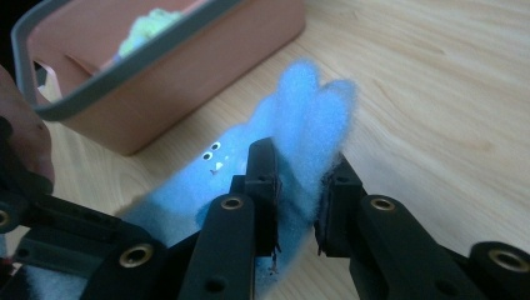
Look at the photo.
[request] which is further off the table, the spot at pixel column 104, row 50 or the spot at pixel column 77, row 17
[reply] The spot at pixel column 77, row 17.
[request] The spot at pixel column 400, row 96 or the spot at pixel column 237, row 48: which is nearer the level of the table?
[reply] The spot at pixel column 400, row 96.
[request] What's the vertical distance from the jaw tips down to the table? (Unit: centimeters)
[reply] ~9.3 centimeters.
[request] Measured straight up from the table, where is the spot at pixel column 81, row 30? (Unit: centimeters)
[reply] ~5.1 centimeters.
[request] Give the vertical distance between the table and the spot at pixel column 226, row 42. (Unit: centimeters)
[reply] ~4.8 centimeters.
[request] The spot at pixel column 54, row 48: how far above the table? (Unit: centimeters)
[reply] ~5.4 centimeters.
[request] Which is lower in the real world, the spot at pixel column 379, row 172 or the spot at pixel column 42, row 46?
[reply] The spot at pixel column 379, row 172.
